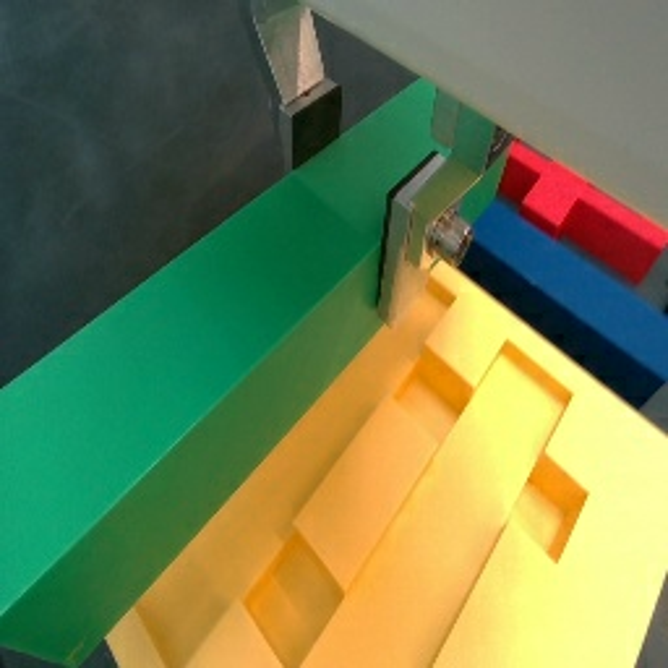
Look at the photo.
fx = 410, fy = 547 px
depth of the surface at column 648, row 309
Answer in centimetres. about 25.7 cm
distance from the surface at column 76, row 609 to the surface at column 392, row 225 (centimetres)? about 10.2 cm
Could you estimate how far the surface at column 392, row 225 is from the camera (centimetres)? about 11.0 cm
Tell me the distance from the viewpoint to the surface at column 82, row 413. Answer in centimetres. about 9.1 cm
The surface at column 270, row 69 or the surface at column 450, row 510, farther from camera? the surface at column 450, row 510
